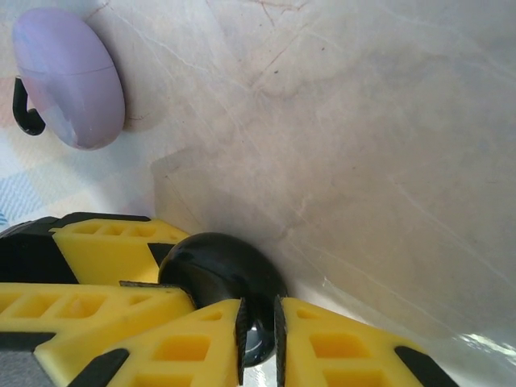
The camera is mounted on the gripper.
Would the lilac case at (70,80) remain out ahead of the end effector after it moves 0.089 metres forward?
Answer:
Nope
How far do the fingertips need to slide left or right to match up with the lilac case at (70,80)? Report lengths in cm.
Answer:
6.0 centimetres left
